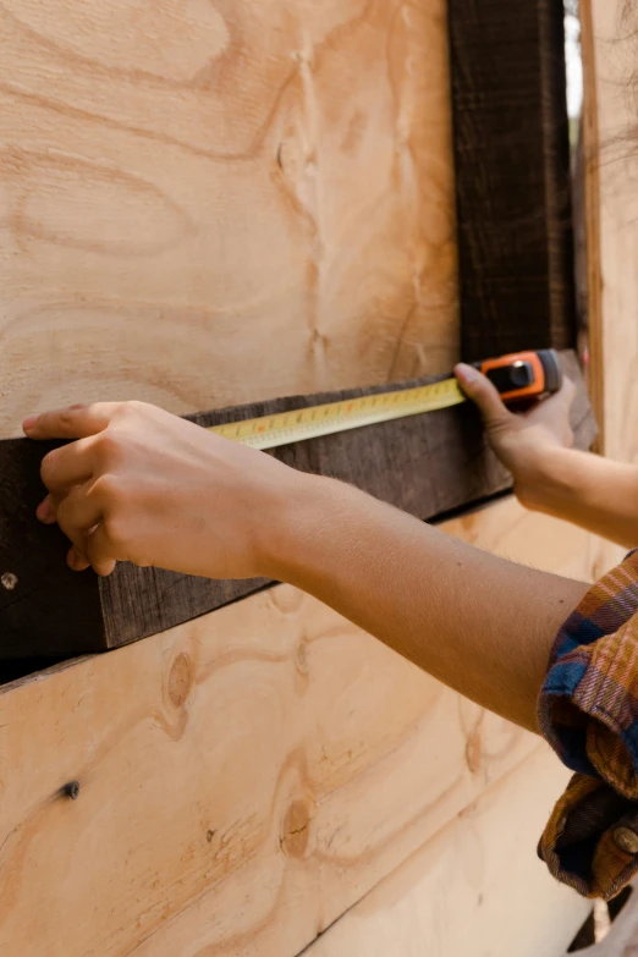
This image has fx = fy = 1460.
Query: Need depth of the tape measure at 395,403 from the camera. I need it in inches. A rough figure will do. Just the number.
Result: 59
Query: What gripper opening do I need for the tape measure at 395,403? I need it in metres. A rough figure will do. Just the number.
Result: 0.03
